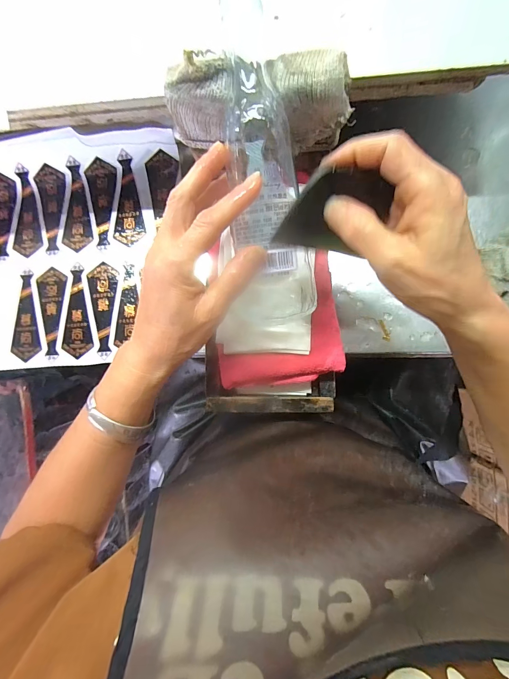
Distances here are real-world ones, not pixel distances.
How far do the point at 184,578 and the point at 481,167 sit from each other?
1.459ft

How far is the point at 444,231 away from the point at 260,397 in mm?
196

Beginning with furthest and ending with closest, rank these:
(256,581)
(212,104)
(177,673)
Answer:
(212,104) > (256,581) > (177,673)

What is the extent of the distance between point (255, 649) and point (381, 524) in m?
0.099

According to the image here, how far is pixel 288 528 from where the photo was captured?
19.5 cm

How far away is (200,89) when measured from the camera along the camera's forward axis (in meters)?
0.221

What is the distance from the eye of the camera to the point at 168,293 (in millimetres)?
214

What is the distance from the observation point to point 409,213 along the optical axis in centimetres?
18.8

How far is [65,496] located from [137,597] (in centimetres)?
12.8

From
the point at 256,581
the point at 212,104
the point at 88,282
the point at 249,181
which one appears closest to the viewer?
the point at 256,581

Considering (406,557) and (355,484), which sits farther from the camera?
(355,484)

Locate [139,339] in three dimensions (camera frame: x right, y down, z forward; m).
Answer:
(-0.083, 0.000, 0.236)

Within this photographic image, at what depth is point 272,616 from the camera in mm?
159

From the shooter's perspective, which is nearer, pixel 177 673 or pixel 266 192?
pixel 177 673

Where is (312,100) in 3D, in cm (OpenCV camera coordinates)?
(3.9, -16.2, 22.1)

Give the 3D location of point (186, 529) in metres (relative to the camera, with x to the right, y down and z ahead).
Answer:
(-0.040, 0.113, 0.194)

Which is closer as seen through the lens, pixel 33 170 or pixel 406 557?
pixel 406 557

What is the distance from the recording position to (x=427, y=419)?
0.399 m

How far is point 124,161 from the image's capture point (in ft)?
1.251

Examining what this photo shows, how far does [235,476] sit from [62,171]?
1.311 ft

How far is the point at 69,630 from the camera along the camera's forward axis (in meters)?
0.167

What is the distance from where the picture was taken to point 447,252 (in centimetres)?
18.0
